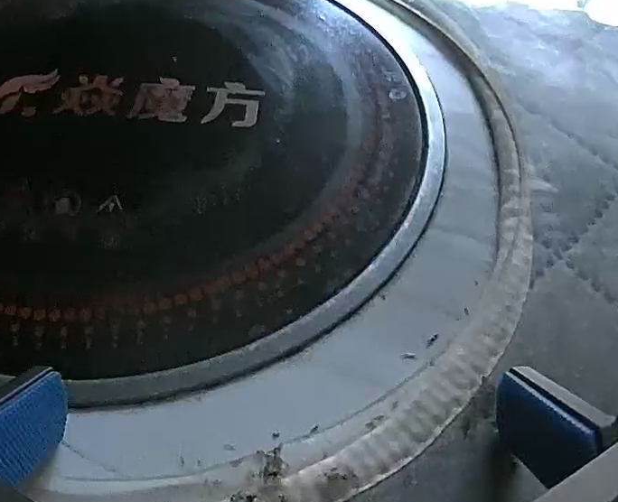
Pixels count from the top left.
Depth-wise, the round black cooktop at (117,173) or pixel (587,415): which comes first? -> Pixel (587,415).
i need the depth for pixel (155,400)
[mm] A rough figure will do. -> 157 mm.
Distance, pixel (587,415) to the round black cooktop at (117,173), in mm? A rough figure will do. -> 154 mm.
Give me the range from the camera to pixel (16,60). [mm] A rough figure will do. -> 238 mm.
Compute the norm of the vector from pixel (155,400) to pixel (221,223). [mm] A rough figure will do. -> 59 mm.
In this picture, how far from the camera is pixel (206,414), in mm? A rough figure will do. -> 155 mm.
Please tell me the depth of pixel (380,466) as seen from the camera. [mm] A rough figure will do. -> 148 mm.
